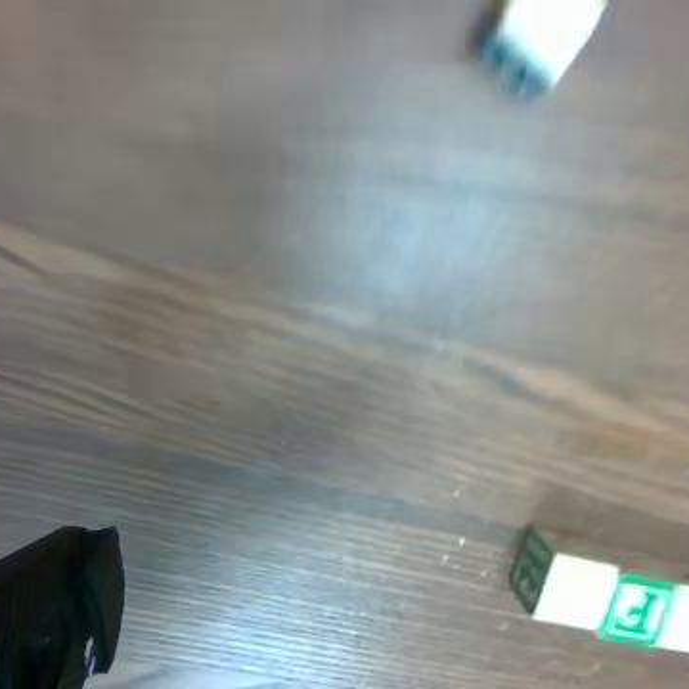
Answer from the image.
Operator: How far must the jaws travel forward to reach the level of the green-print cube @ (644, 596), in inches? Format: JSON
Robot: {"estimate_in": 4.7}
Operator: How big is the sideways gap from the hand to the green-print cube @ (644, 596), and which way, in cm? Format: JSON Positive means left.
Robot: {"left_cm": -10.1}
